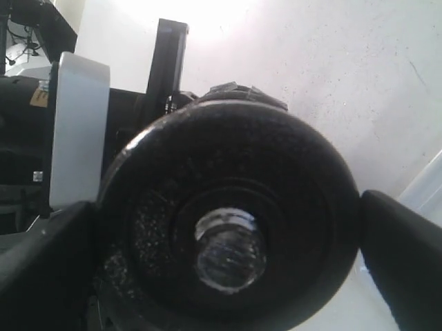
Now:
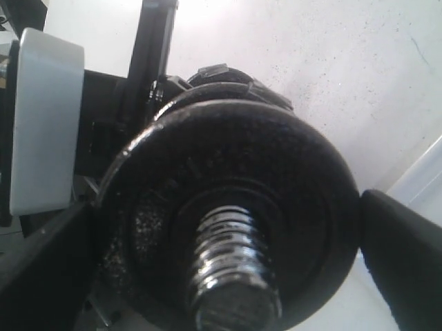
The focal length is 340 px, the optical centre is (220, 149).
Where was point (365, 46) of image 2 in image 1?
[367, 69]
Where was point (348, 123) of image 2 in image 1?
[353, 141]
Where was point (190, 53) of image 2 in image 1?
[206, 76]
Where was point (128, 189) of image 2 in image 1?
moved
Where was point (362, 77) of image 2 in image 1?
[365, 98]
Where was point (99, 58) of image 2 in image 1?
[122, 82]
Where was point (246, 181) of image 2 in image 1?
moved
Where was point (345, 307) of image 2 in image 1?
[354, 317]
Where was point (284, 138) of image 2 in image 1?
moved
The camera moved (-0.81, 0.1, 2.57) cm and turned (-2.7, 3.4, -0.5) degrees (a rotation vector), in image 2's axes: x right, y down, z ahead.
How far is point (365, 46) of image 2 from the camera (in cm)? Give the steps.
In image 1: (367, 69)
Lens distortion: small
Corrected for the turn = (367, 69) rotated by (2.7, -3.4, 0.5) degrees = (346, 55)
Disparity in x = 346 - 365 = -19 px
Pixels from centre = 346 - 220 = 126 px
Depth = (focal length × move right - pixels from centre × move ahead) / disparity = (340 × (-0.81) - 126 × 2.57) / (-19) = (-275.4 - 323.82) / (-19) = -599.22 / (-19) = 31.5 cm
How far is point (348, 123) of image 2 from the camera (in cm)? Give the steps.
In image 1: (353, 141)
Lens distortion: small
Corrected for the turn = (353, 141) rotated by (2.7, -3.4, 0.5) degrees = (331, 126)
Disparity in x = 331 - 348 = -17 px
Pixels from centre = 331 - 220 = 111 px
Depth = (focal length × move right - pixels from centre × move ahead) / disparity = (340 × (-0.81) - 111 × 2.57) / (-17) = (-275.4 - 285.27) / (-17) = -560.67 / (-17) = 33.0 cm
